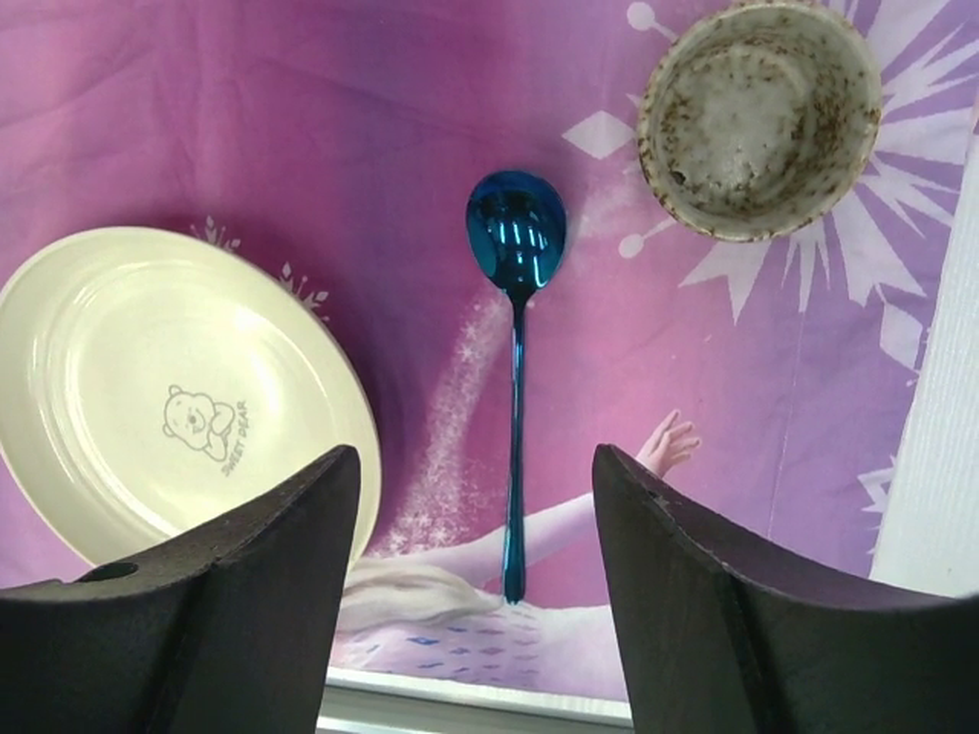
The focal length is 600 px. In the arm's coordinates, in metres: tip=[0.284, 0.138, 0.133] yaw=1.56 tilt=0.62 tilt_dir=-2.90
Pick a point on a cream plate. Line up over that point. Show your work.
Cream plate: at (172, 383)
Where the gripper would land: (522, 347)
Error right in the image ≈ -0.170 m
Error up in the image ≈ -0.027 m
Image right, in the arm's axes = (cos(yaw), sin(yaw)) = (cos(1.56), sin(1.56)) = (0.011, 1.000)
Image up, in the arm's axes = (-sin(yaw), cos(yaw)) = (-1.000, 0.011)
Move = error right × image right + error up × image up = -0.170 × (0.011, 1.000) + (-0.027) × (-1.000, 0.011) = (0.025, -0.170) m
Goal = tip + move = (0.284, 0.138) + (0.025, -0.170) = (0.309, -0.032) m
Length of the move = √(0.025² + (-0.170)²) = 0.172 m
Lined up to begin with (within 0.02 m)? 0.172 ≥ 0.02, so no
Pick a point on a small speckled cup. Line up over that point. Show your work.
Small speckled cup: at (759, 115)
Where the gripper would land: (522, 347)
Error right in the image ≈ 0.083 m
Error up in the image ≈ 0.092 m
Image right, in the arm's axes = (cos(yaw), sin(yaw)) = (cos(1.56), sin(1.56)) = (0.011, 1.000)
Image up, in the arm's axes = (-sin(yaw), cos(yaw)) = (-1.000, 0.011)
Move = error right × image right + error up × image up = 0.083 × (0.011, 1.000) + 0.092 × (-1.000, 0.011) = (-0.091, 0.084) m
Goal = tip + move = (0.284, 0.138) + (-0.091, 0.084) = (0.193, 0.222) m
Length of the move = √((-0.091)² + 0.084²) = 0.124 m
Lined up to begin with (within 0.02 m)? 0.124 ≥ 0.02, so no
